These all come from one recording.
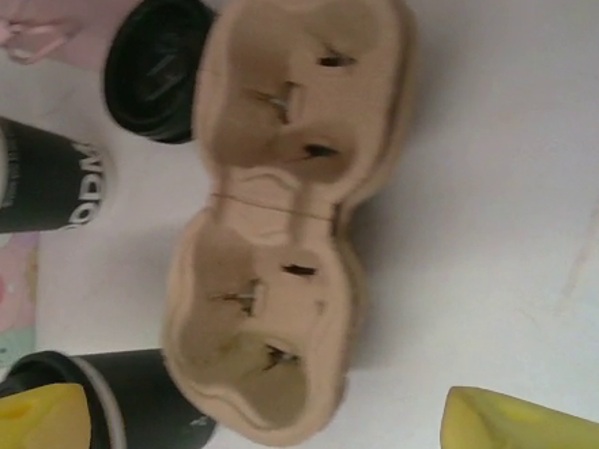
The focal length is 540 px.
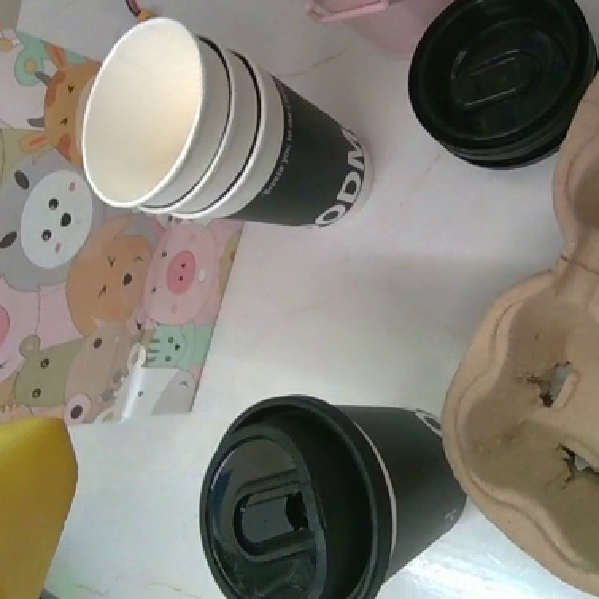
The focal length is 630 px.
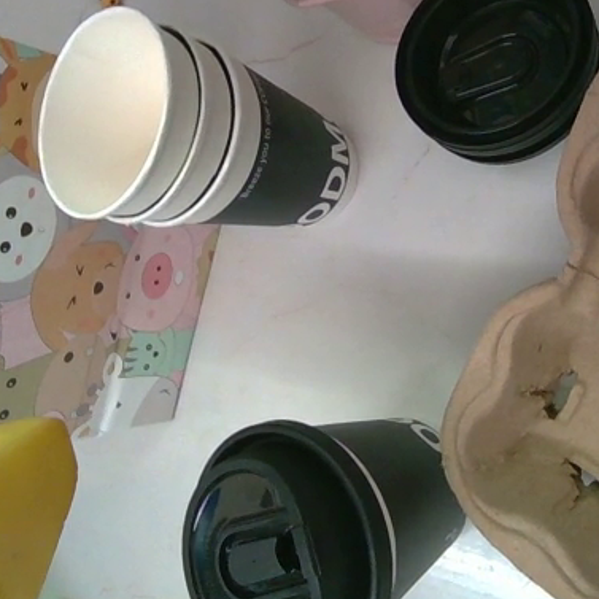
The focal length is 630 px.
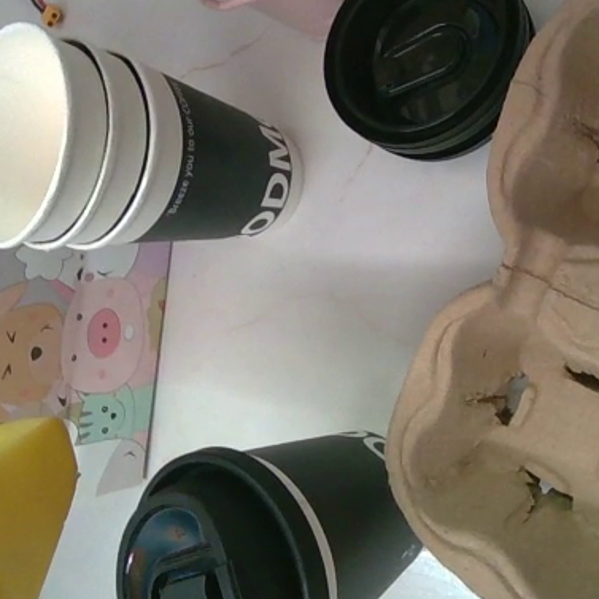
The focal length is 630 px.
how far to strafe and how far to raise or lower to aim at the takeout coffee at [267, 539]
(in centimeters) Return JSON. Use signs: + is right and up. {"right_cm": -3.5, "up_cm": -10.2}
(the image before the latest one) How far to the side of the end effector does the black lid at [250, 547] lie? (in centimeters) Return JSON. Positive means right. {"right_cm": -4.4}
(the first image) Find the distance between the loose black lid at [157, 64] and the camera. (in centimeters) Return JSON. {"answer_cm": 34.1}
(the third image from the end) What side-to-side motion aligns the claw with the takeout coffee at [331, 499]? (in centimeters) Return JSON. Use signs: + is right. {"right_cm": -1.7}
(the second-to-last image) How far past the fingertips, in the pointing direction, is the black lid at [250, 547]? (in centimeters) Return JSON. {"answer_cm": 7.2}
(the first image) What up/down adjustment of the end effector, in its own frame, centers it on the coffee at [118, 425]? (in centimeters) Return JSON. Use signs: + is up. {"up_cm": -12.4}
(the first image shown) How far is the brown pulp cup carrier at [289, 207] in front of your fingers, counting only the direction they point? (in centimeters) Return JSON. {"answer_cm": 14.6}
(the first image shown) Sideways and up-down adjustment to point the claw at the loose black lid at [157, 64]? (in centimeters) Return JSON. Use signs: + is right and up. {"right_cm": -6.9, "up_cm": 0.8}
